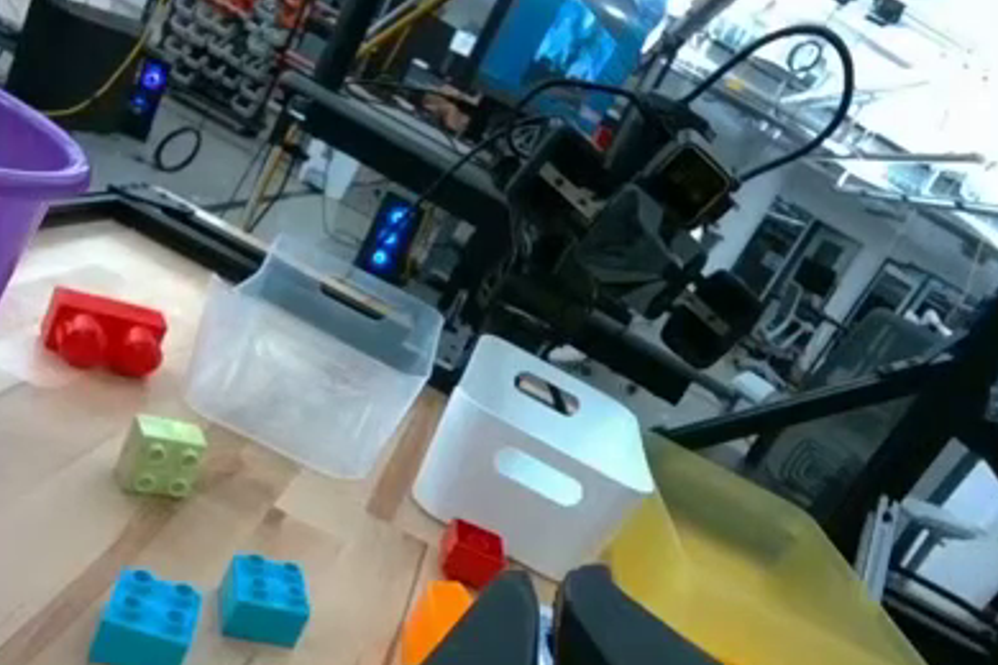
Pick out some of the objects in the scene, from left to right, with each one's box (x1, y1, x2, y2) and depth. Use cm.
red toy block: [41, 286, 166, 379]; 46.6 cm
green toy block: [115, 414, 207, 499]; 39.0 cm
white plastic bin: [187, 238, 440, 478]; 47.3 cm
blue toy block: [220, 555, 310, 647]; 33.9 cm
white plastic bin: [412, 335, 655, 578]; 49.3 cm
red toy block: [440, 519, 507, 588]; 46.1 cm

